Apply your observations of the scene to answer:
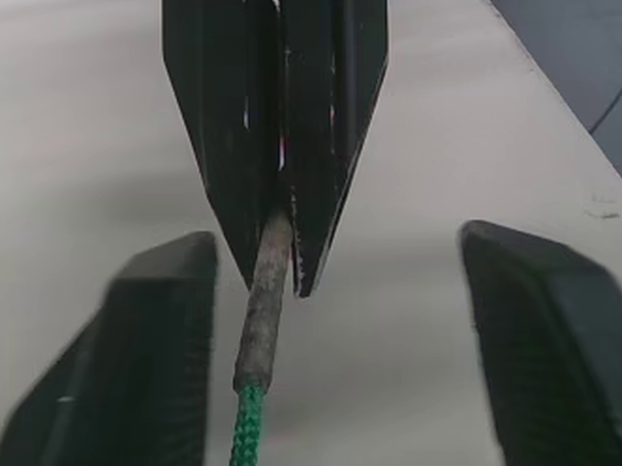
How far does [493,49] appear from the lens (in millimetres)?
240

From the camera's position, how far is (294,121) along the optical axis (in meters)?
0.11

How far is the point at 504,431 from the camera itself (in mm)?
86

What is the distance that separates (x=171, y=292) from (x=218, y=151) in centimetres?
3.6

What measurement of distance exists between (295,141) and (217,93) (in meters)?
0.01

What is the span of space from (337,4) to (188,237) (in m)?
0.04

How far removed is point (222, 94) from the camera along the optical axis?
4.14 inches

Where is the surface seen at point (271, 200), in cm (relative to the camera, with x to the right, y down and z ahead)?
(-0.6, -0.5, 10.8)

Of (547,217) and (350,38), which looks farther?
(547,217)

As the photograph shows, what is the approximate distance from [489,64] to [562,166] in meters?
0.05

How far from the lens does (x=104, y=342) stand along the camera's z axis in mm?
69

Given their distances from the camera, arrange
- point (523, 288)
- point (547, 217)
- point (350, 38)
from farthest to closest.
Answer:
1. point (547, 217)
2. point (350, 38)
3. point (523, 288)

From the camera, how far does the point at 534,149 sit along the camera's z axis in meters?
0.21

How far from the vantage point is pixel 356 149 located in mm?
106

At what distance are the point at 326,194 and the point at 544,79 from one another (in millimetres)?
146

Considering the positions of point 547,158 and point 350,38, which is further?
point 547,158

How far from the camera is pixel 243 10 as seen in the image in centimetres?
10.8

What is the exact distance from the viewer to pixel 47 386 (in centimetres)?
6.7

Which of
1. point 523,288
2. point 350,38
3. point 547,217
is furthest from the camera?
point 547,217

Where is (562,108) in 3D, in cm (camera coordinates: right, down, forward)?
(7.4, -3.7, 21.8)

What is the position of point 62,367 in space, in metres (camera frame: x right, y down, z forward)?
(-0.023, 0.012, 0.069)
